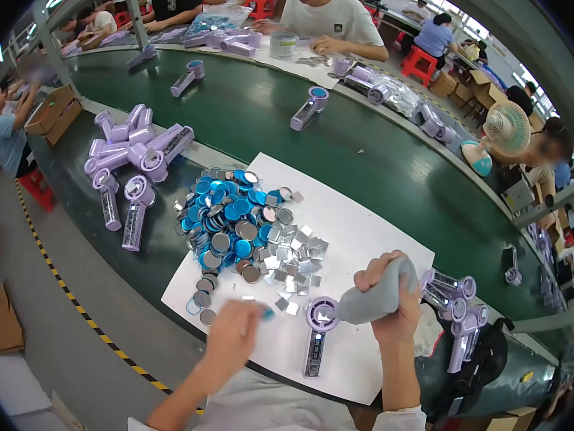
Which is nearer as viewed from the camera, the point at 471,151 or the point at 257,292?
the point at 257,292

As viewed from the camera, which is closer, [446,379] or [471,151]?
[446,379]

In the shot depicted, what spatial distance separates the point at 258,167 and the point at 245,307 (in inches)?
11.36

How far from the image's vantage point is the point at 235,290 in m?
0.371

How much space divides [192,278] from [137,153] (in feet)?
1.008

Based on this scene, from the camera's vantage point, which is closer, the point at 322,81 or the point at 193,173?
the point at 193,173

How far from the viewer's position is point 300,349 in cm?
34.5

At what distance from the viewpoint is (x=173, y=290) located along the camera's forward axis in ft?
1.154

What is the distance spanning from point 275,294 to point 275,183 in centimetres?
22.0

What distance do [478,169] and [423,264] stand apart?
53.2 cm

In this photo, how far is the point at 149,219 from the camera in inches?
15.87

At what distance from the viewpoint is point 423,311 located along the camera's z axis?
0.378 meters

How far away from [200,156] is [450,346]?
75.7 cm

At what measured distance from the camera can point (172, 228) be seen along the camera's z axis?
15.85 inches

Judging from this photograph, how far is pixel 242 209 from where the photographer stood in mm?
394

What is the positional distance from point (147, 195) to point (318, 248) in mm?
370

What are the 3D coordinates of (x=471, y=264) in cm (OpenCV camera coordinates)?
(59.5, 14.8, 50.8)

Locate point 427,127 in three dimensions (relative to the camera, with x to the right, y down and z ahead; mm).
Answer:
(476, -303, 589)

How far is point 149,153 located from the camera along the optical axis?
1.277ft

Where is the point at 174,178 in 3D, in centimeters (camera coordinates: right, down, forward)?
(-25.0, -8.6, 44.3)

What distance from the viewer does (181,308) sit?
1.121 feet
